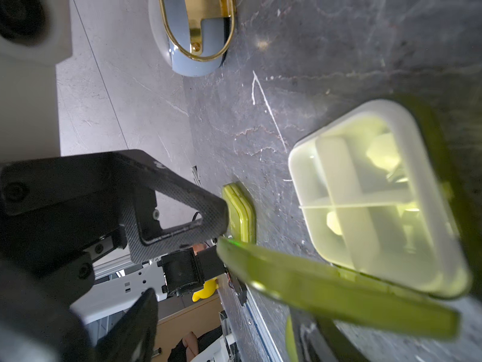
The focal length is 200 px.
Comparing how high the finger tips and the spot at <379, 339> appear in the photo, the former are higher.
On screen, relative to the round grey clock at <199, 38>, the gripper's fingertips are lower.
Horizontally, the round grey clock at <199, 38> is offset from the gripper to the left.
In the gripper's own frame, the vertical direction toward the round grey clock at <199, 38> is up.
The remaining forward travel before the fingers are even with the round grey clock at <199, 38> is 14.3 cm.
